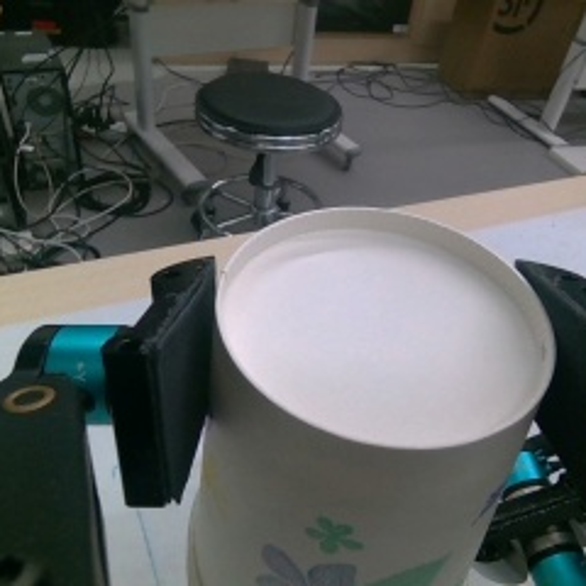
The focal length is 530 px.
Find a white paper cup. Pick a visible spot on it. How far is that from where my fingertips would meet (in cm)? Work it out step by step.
Where the fingertips would meet: at (362, 327), depth ≈ 11.4 cm
White paper cup: at (384, 357), depth ≈ 8.4 cm
Ahead = object depth - fingertip depth = 8.4 - 11.4 = -3.0 cm
Right of the fingertips ≈ 0.1 cm
Down from the fingertips ≈ 0.3 cm
Straight-line distance = √(ahead² + right² + down²) = √((-3.0)² + 0.1² + 0.3²) = 3.0 cm
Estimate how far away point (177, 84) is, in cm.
222.4
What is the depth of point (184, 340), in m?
0.081
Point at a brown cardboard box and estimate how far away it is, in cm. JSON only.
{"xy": [509, 35], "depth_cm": 237.8}
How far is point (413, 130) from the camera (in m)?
2.177
